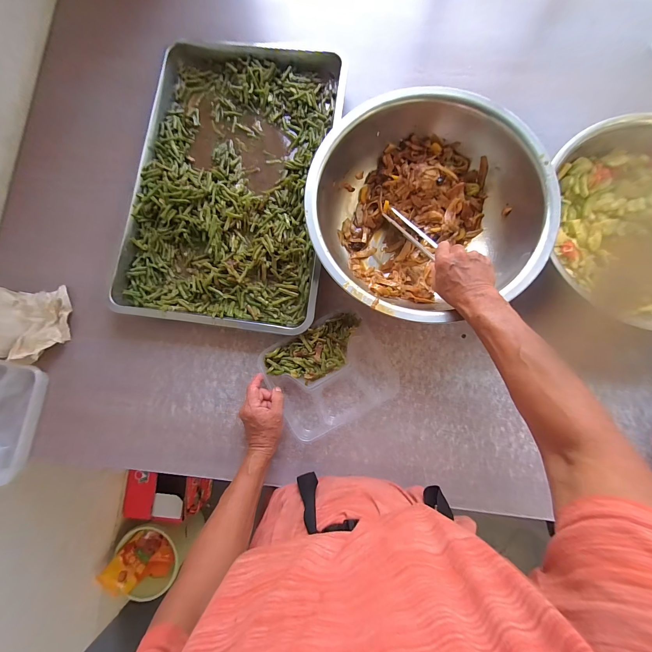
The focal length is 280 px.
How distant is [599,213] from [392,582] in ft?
2.206

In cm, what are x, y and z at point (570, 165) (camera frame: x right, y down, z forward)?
(43.6, -28.6, 49.1)

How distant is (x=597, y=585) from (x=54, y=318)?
805 mm

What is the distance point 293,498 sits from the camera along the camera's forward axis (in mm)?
432

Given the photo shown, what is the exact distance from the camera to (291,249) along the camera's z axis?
530 millimetres

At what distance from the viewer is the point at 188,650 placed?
0.209 metres

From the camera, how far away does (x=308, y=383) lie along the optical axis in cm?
49.5

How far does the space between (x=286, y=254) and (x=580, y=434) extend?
0.472m

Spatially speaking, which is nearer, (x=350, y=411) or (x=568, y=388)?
(x=568, y=388)

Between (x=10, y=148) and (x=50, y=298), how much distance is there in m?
0.324

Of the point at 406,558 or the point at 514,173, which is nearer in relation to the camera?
the point at 406,558

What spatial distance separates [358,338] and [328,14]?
1.017 metres

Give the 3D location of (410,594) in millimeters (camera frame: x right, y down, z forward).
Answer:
(64, 202, 208)

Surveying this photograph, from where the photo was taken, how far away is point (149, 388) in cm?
53.7

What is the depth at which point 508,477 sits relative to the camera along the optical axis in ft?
1.584

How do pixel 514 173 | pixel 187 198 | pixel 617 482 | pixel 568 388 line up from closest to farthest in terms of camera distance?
pixel 617 482 → pixel 568 388 → pixel 514 173 → pixel 187 198

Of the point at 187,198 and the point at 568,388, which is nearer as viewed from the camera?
the point at 568,388

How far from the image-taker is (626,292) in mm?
498

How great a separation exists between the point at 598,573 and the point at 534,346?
202 mm

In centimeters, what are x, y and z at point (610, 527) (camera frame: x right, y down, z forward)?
(19.8, 14.0, 19.2)

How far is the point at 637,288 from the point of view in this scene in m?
0.493

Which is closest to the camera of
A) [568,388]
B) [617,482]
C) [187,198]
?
[617,482]

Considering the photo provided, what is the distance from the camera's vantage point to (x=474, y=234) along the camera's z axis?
54.1 centimetres
